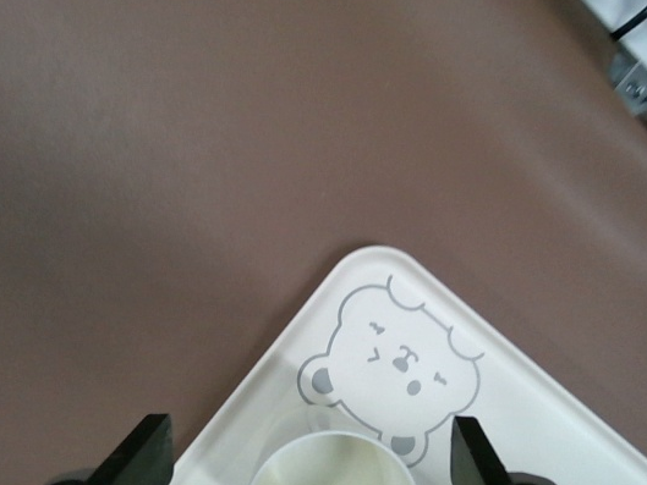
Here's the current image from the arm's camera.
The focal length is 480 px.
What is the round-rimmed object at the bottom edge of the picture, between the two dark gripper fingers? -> It is a white cup-like container.
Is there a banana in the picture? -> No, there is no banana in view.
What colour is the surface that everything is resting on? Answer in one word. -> Brown
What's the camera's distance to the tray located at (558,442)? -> 11.4 inches
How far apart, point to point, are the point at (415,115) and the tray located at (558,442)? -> 9.0 inches
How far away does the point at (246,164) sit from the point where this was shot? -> 11.2 inches
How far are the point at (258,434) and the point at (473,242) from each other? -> 6.9 inches
